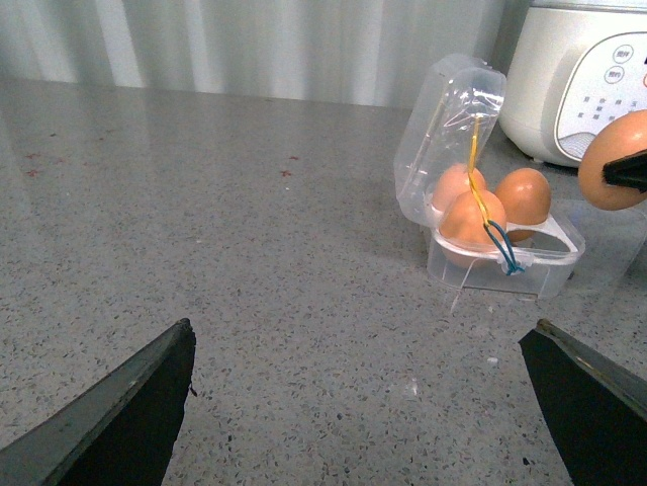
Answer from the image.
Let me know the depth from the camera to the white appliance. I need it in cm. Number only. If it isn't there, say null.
41.5
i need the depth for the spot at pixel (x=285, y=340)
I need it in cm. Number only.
22.9
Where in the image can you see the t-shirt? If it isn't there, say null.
null
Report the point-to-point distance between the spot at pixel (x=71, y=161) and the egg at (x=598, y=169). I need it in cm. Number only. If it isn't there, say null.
48.1
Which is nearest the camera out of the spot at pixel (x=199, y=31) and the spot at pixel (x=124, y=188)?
spot at pixel (x=124, y=188)
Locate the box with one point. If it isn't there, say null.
(x=500, y=267)
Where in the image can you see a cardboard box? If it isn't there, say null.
null
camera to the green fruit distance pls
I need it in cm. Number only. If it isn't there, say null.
null
